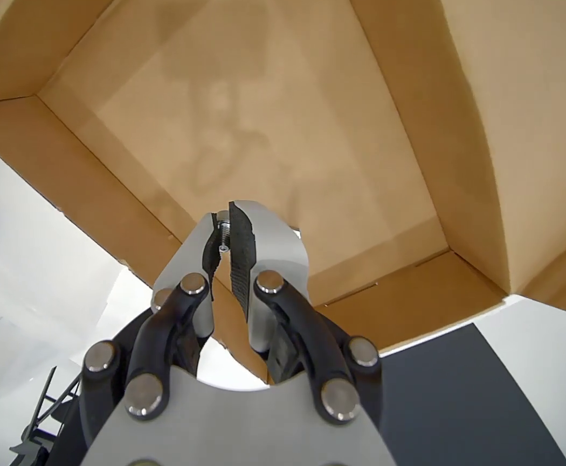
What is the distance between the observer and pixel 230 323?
0.779 feet

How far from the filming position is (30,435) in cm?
99.8

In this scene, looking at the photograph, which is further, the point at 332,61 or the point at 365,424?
the point at 332,61

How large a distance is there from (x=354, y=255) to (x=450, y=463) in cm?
75.7

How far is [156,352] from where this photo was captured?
0.064 meters

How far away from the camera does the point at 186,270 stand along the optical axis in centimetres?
9.2

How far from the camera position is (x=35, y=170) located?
5.09 inches

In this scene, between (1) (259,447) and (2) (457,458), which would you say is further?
(2) (457,458)

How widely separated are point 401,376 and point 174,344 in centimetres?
97.6

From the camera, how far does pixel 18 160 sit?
12.2 centimetres

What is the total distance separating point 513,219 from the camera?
0.165m

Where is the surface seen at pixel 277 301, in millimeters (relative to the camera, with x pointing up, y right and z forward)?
(-22, -3, 84)

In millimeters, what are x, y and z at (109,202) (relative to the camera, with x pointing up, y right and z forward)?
(23, -128, 172)

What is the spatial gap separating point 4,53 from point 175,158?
11.0cm

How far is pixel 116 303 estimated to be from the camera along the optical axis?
0.904 feet

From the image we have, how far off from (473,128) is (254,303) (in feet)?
0.464

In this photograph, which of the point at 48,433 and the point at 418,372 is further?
the point at 48,433

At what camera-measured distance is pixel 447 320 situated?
0.219 metres

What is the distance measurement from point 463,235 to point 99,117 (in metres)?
0.293

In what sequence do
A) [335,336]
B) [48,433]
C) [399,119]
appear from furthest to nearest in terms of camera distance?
[48,433], [399,119], [335,336]

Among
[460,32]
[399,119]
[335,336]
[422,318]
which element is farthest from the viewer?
[422,318]

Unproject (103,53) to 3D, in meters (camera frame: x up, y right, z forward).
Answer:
(0.118, -0.117, 0.143)

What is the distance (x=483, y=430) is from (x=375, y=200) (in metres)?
0.807
